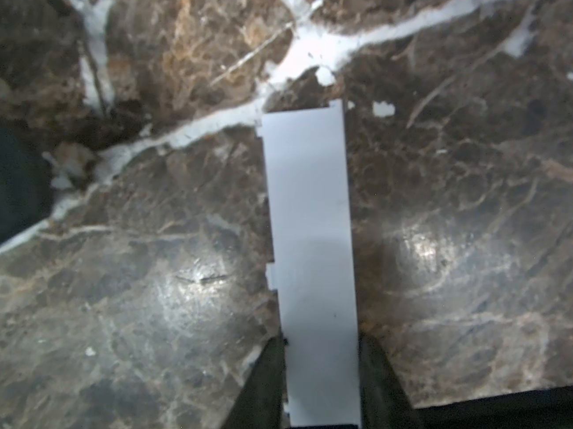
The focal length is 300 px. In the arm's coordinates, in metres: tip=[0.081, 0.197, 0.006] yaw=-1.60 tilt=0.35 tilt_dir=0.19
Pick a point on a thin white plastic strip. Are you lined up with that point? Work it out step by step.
Thin white plastic strip: at (311, 274)
Where the gripper would land: (322, 341)
Gap right in the image ≈ -0.004 m
Gap up in the image ≈ 0.021 m
Image right, in the arm's axes = (cos(yaw), sin(yaw)) = (cos(-1.60), sin(-1.60)) = (-0.029, -1.000)
Image up, in the arm's axes = (-sin(yaw), cos(yaw)) = (1.000, -0.029)
Move = gap right × image right + gap up × image up = -0.004 × (-0.029, -1.000) + 0.021 × (1.000, -0.029) = (0.021, 0.003) m
Goal = tip + move = (0.081, 0.197) + (0.021, 0.003) = (0.102, 0.200) m
Distance to move = √(0.021² + 0.003²) = 0.021 m
Lined up (within 0.02 m)? 0.021 ≥ 0.02, so no
